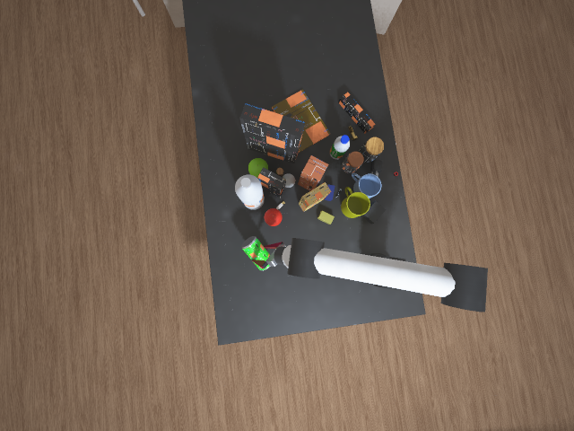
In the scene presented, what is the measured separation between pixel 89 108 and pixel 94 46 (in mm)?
428

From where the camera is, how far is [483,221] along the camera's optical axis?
188.8cm

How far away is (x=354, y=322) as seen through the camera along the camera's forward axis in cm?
115.0

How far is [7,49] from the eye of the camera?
188.8 cm

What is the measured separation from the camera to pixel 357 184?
1152mm

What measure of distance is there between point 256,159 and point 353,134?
0.421 metres

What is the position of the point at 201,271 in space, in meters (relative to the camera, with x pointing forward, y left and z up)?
(1.785, 0.527, -0.345)

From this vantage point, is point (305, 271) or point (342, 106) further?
point (342, 106)

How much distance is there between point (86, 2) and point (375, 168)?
2.240 meters

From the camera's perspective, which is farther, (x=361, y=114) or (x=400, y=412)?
(x=400, y=412)

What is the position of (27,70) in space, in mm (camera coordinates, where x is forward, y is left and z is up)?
(1879, 1683, 939)

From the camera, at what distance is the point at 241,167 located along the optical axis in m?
1.200

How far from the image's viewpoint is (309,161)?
1002 mm

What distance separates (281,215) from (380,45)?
1598 millimetres

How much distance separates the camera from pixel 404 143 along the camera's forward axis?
192.5 centimetres

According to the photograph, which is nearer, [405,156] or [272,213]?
[272,213]

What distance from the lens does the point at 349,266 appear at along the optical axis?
0.798 meters
